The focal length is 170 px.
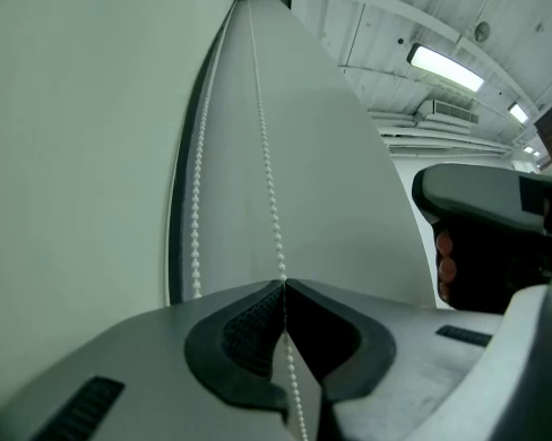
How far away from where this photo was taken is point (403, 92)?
1.54m

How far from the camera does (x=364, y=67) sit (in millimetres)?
1271

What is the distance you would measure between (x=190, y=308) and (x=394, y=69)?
2.53m

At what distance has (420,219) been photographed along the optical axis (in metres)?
2.14

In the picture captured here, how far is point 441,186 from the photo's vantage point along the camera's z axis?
69 mm

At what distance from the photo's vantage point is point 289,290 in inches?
3.87

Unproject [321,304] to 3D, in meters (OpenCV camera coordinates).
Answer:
(0.021, 0.040, 0.076)

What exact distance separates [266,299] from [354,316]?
46 mm

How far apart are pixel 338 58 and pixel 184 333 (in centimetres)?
211.5

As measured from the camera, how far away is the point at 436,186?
71mm

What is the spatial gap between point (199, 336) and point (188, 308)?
0.068 ft

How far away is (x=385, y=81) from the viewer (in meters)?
1.43

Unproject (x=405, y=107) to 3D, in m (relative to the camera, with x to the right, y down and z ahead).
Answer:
(1.920, -1.615, 1.791)

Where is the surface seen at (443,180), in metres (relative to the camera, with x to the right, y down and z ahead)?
(0.093, -0.019, 0.069)

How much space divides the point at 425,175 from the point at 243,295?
0.395ft

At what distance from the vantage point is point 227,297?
86 mm

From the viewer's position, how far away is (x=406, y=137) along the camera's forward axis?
2.00m
